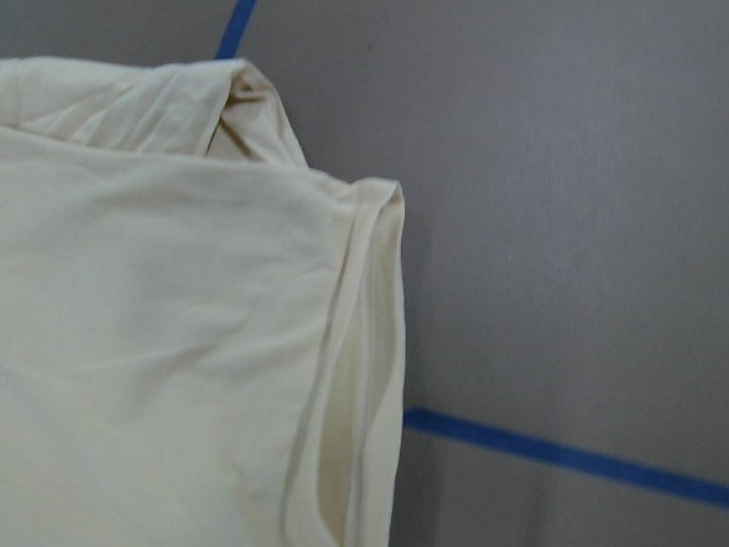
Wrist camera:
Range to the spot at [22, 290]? 10.4 in.
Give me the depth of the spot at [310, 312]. 10.3 in.
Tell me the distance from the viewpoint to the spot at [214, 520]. 9.3 in.
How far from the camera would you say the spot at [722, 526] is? 9.6 in.
